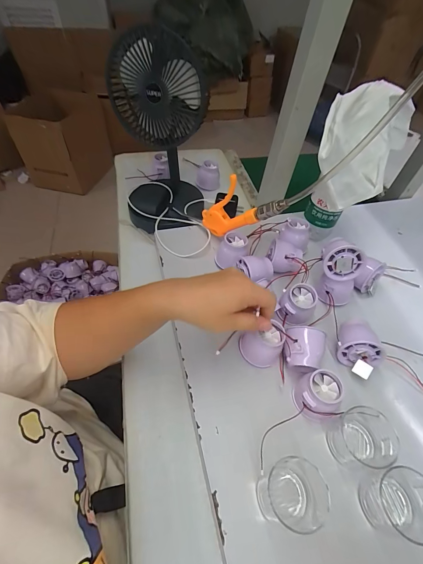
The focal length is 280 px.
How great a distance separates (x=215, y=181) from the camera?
67.3cm

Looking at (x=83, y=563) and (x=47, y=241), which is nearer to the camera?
(x=83, y=563)

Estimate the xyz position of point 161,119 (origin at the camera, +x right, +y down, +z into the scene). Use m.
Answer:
(-0.078, -0.255, 0.444)

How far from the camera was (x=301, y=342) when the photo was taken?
1.206 feet

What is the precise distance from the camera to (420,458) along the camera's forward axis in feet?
1.10

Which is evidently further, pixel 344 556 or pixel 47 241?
pixel 47 241

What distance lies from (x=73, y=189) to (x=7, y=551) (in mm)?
1726

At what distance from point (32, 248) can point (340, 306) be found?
6.316ft

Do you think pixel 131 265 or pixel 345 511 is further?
pixel 131 265

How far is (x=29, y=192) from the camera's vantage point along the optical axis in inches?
65.68

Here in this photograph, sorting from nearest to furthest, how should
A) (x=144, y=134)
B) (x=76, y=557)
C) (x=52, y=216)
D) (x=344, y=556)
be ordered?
(x=76, y=557), (x=344, y=556), (x=144, y=134), (x=52, y=216)

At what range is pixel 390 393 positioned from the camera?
37.0 cm

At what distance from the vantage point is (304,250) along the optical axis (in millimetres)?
523

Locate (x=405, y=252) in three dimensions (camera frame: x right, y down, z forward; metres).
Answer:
(0.382, -0.057, 0.556)

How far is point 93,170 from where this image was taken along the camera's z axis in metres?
1.53

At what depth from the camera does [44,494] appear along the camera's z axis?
0.24 meters

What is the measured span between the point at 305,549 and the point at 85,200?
180.7cm

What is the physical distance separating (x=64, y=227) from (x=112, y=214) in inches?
12.40

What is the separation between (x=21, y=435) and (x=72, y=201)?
1704mm

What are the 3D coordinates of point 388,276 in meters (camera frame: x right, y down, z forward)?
(0.313, -0.010, 0.498)

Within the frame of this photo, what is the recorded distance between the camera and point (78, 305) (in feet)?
1.11

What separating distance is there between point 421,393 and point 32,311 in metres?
0.51

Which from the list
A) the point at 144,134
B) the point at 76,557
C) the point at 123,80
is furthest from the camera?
the point at 144,134
